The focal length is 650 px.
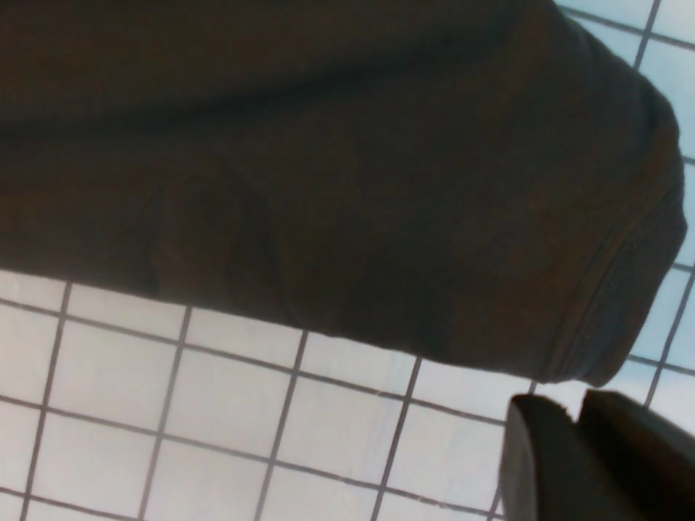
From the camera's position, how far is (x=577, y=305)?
245 millimetres

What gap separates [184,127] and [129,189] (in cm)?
3.0

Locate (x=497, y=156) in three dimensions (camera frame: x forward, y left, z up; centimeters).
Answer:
(23.9, -5.4, 3.7)

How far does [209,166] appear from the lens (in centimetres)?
23.3

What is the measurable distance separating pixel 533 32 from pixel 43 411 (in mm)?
241

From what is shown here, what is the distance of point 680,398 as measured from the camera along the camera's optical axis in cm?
28.4

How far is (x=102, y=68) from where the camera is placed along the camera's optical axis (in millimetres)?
221

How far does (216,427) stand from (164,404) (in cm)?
2.4

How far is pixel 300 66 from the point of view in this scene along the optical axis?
0.23 metres

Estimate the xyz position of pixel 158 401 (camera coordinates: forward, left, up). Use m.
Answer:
(0.272, 0.079, -0.059)

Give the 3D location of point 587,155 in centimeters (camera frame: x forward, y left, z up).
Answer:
(24.0, -8.6, 3.7)

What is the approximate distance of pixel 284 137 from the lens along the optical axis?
0.24m

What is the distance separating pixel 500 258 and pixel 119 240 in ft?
0.46

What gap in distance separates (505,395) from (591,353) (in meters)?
0.04

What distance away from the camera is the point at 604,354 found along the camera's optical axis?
25.7cm

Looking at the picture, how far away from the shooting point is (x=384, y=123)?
0.24 metres

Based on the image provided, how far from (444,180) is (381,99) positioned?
0.04 metres

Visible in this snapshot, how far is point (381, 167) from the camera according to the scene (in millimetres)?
240
